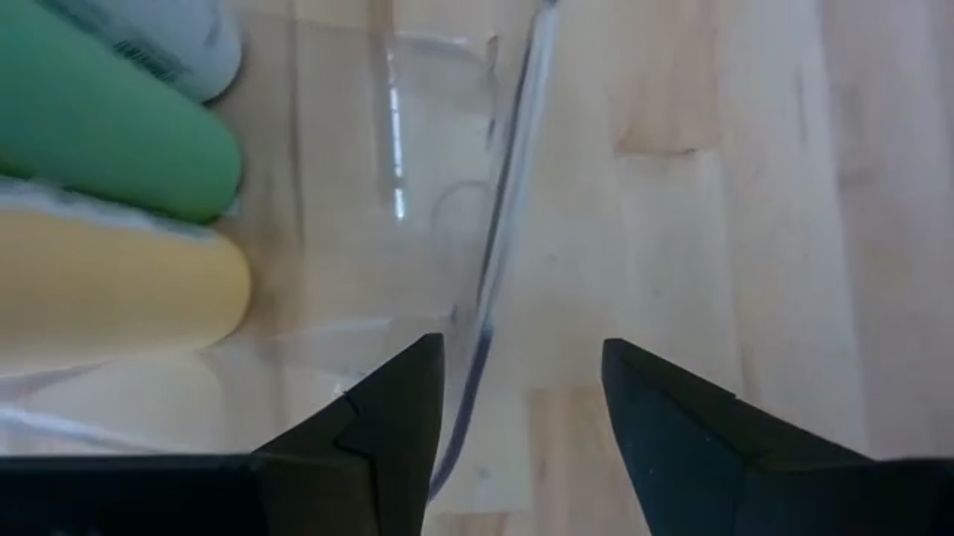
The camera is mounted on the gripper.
To reach the yellow bottle near (127,282) from the image centre, should the gripper move away from or towards the image's right edge?
away from
Suppose the green bottle near (105,134) gets bumped rightward in the photo. Does that move it toward the centre?
yes
